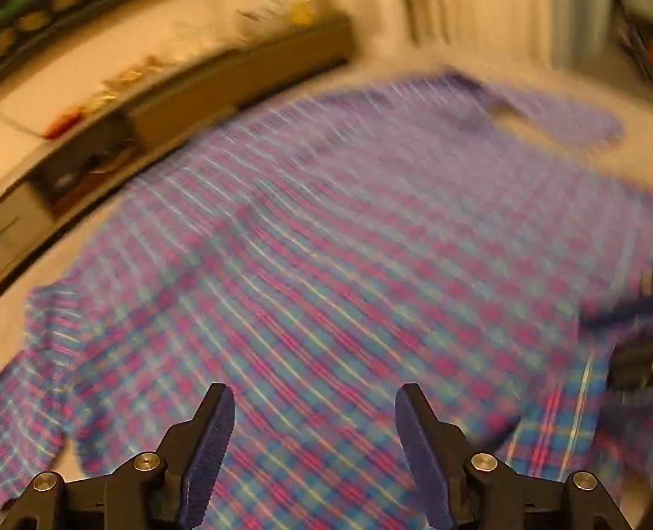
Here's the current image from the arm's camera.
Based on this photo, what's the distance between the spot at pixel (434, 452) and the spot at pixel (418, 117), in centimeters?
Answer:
40.4 cm.
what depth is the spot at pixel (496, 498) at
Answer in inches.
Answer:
2.3 in.
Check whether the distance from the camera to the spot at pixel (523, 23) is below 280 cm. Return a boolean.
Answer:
True
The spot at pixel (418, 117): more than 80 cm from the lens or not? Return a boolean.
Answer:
False
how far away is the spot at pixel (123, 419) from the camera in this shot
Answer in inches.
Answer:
8.4 in.
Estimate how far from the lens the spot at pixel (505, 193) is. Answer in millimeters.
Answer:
283 mm.
